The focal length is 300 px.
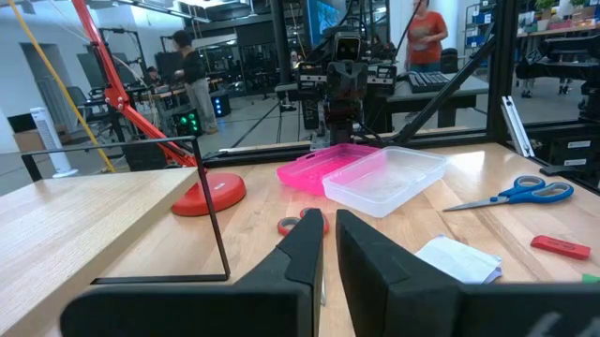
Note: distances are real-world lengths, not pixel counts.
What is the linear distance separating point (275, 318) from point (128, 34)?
5.662 m

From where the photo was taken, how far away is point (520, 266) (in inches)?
12.73

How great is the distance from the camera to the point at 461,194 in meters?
0.491

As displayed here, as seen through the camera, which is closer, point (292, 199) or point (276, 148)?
point (292, 199)

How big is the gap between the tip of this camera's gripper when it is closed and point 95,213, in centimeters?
21.1

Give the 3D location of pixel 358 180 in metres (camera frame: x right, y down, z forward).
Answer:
(0.106, 0.017, 0.572)

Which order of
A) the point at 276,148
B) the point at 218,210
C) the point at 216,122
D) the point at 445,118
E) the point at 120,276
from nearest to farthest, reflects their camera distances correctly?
the point at 120,276
the point at 218,210
the point at 276,148
the point at 445,118
the point at 216,122

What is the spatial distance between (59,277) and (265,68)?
4.849m

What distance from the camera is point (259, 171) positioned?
72.2cm

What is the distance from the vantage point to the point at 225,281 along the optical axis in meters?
0.364

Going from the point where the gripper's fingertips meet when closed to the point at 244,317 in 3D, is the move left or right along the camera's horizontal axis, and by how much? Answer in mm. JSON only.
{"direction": "left", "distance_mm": 17}

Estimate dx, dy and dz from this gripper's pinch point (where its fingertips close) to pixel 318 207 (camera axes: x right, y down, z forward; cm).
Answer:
(1.7, 4.2, 40.5)

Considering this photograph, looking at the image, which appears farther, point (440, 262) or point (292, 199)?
point (292, 199)

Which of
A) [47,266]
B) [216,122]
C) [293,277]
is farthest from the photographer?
[216,122]

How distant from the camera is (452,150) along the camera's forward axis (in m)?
0.693

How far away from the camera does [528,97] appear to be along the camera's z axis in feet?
13.913

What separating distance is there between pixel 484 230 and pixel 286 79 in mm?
986

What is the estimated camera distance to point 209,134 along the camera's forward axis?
476.2 centimetres

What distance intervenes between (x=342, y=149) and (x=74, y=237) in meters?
0.588

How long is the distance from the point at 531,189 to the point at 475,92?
0.710m

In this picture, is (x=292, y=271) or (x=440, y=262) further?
(x=440, y=262)

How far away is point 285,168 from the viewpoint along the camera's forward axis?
63.2 cm

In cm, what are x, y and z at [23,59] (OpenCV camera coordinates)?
(-409.2, -164.7, 442.0)

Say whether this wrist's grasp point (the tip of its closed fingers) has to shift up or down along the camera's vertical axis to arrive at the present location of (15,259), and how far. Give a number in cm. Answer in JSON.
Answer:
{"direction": "down", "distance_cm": 3.5}

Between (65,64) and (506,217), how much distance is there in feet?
19.967

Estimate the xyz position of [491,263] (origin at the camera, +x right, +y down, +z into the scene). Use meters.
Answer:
(0.195, 0.095, 0.309)

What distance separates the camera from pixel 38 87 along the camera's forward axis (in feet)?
14.935
